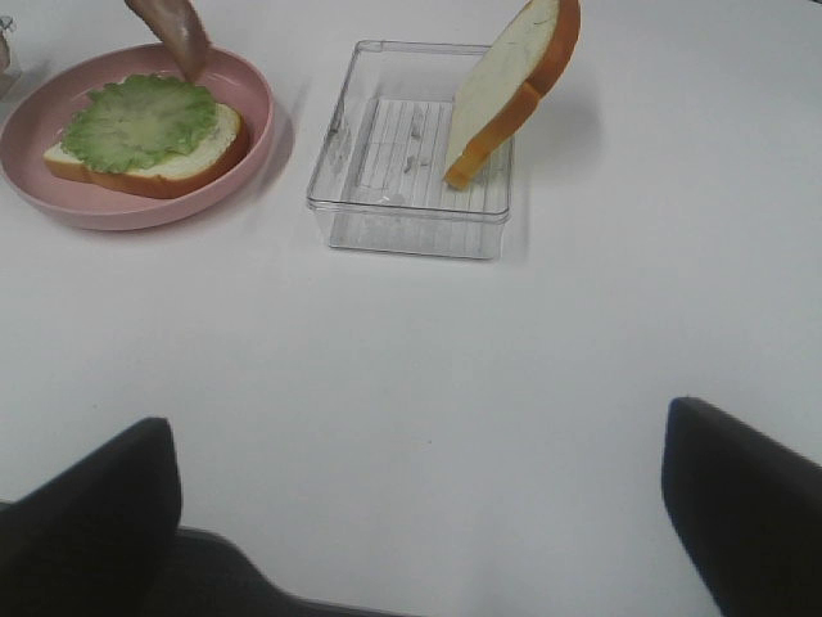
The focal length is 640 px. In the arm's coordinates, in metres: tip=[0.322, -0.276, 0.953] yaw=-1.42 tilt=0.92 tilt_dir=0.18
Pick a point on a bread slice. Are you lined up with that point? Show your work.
Bread slice: pixel (501, 93)
Where the gripper would land if lowered vertically: (417, 594)
Offset right in the picture ≈ 0.059 m
Offset up in the picture ≈ 0.297 m
Picture right, in the arm's axes = (cos(yaw), sin(yaw)) = (cos(-1.42), sin(-1.42)) = (0.150, -0.989)
Picture up, in the arm's axes = (-sin(yaw), cos(yaw)) = (0.989, 0.150)
Move = offset right × picture right + offset up × picture up = 0.059 × (0.150, -0.989) + 0.297 × (0.989, 0.150) = (0.303, -0.014) m
Goal = tip + move = (0.322, -0.276) + (0.303, -0.014) = (0.625, -0.290) m
Distance to move = √(0.303² + (-0.014)²) = 0.303 m
Lined up (within 0.02 m)? 0.303 ≥ 0.02, so no
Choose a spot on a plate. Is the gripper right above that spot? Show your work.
Plate: pixel (78, 205)
Where the gripper would land if lowered vertically: (417, 594)
Offset right in the picture ≈ -0.244 m
Offset up in the picture ≈ 0.264 m
Picture right, in the arm's axes = (cos(yaw), sin(yaw)) = (cos(-1.42), sin(-1.42)) = (0.150, -0.989)
Picture up, in the arm's axes = (-sin(yaw), cos(yaw)) = (0.989, 0.150)
Move = offset right × picture right + offset up × picture up = -0.244 × (0.150, -0.989) + 0.264 × (0.989, 0.150) = (0.224, 0.281) m
Goal = tip + move = (0.322, -0.276) + (0.224, 0.281) = (0.546, 0.005) m
Distance to move = √(0.224² + 0.281²) = 0.359 m
Lined up (within 0.02 m)? 0.359 ≥ 0.02, so no
